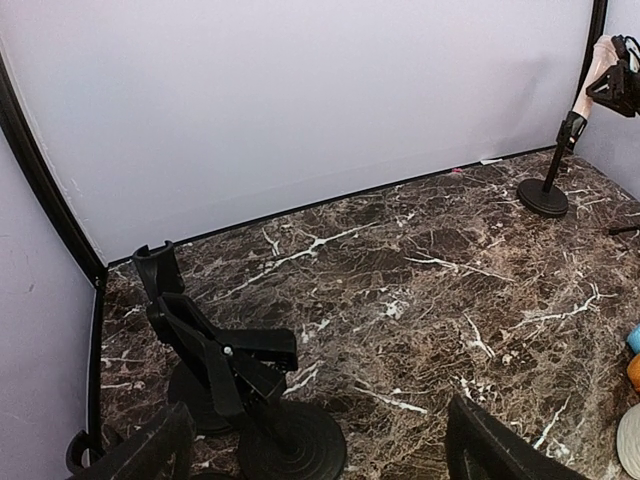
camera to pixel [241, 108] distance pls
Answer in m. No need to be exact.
It's about 0.47 m away.
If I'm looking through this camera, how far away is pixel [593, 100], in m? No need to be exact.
Depth: 0.41 m.
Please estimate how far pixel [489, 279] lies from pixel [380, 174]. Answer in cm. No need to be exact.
About 29 cm.
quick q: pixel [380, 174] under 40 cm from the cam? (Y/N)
N
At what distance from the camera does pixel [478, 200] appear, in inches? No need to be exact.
Maybe 23 in.
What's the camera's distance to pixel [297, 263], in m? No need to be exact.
Approximately 0.50 m.
